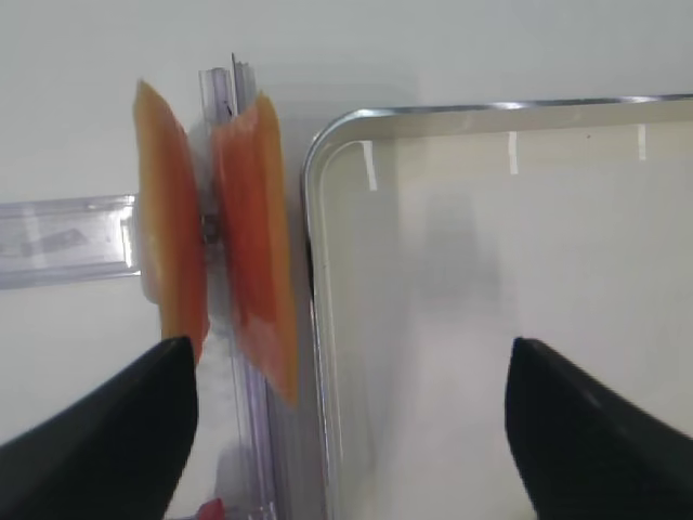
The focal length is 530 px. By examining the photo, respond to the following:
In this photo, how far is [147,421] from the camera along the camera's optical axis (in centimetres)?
9.4

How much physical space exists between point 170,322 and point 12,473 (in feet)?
0.246

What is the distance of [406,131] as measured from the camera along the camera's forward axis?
9.60 inches

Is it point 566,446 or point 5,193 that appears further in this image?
point 5,193

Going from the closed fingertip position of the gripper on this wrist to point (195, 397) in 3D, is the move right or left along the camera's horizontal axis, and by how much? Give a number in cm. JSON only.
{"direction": "left", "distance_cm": 3.5}

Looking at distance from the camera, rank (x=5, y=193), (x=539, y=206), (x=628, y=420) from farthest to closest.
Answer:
(x=539, y=206) → (x=5, y=193) → (x=628, y=420)

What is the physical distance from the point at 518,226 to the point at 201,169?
0.504 feet

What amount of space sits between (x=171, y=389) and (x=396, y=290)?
0.164 metres

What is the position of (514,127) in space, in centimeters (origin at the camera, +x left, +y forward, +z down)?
(-8.0, 25.6, -5.3)

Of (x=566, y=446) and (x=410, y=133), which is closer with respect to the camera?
(x=566, y=446)

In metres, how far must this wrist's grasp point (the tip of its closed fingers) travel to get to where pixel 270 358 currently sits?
0.058

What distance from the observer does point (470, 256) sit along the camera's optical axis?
0.859ft

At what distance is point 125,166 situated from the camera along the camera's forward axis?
0.228m

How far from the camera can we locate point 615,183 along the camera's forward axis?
271mm

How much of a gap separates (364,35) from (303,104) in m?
0.042

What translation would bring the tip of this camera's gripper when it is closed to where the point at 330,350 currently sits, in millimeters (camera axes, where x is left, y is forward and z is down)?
(9, 127, 25)

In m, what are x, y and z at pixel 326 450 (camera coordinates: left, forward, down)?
(0.010, 0.252, 0.101)

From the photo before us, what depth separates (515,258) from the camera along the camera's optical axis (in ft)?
0.872

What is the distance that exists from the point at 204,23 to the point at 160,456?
7.35 inches

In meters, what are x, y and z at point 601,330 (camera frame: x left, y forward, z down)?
(-0.132, 0.277, 0.049)

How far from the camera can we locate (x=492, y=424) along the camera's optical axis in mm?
272

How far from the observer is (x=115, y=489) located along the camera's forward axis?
0.270 feet

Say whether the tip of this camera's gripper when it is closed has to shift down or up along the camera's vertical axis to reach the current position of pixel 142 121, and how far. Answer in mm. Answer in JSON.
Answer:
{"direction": "up", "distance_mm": 57}

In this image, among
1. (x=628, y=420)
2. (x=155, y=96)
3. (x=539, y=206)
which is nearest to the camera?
(x=628, y=420)

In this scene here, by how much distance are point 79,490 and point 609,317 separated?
0.268 m

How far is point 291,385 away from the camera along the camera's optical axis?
0.161 metres
